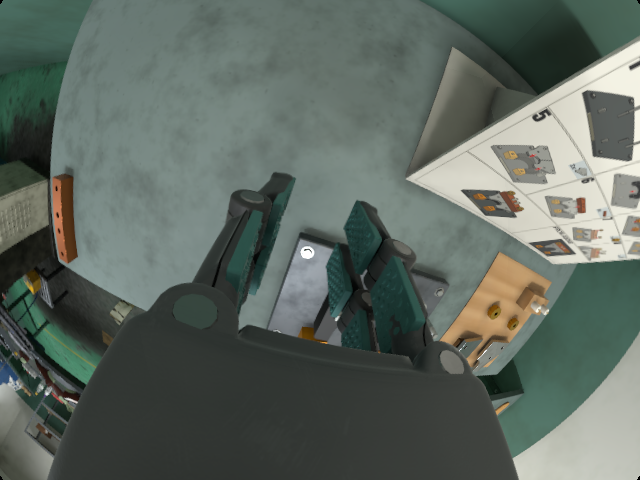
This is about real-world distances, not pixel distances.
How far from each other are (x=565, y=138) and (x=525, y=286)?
38.4 cm

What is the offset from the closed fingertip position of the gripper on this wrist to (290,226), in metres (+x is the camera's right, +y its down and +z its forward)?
(-0.031, -0.016, 0.157)

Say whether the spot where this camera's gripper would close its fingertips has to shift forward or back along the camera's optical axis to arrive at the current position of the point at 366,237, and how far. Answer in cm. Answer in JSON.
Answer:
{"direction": "back", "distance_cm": 2.3}

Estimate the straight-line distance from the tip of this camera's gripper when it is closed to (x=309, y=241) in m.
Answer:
0.144

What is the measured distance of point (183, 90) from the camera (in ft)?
0.693

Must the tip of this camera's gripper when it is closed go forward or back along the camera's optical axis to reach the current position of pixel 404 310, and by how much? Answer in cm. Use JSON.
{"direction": "back", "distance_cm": 6.4}

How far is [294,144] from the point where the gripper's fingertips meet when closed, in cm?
16.0

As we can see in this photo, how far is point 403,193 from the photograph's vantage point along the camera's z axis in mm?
275

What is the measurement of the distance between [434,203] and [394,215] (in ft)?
0.188

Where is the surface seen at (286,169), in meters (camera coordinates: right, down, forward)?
(-0.038, -0.079, 0.259)

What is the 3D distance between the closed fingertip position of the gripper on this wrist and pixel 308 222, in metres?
0.157

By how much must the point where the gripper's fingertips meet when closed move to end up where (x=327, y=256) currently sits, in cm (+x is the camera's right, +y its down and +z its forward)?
(1.4, 2.0, 15.2)

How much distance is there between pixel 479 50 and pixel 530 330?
2.086 ft

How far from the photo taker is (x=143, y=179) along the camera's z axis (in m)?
0.249

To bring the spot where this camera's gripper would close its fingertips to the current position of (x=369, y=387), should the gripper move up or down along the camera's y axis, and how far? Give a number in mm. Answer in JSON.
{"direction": "down", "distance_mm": 24}

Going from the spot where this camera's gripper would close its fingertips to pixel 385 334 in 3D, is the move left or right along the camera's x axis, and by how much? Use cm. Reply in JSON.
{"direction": "right", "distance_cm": 2.6}

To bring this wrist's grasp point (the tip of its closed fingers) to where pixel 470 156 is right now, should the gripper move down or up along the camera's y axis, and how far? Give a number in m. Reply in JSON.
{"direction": "up", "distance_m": 0.075}

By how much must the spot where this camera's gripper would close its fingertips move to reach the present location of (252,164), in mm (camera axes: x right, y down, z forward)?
(-71, -85, 125)

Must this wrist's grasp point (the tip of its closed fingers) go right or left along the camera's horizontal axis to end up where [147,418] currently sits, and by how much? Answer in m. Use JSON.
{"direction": "left", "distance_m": 0.015}

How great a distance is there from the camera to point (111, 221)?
0.267m
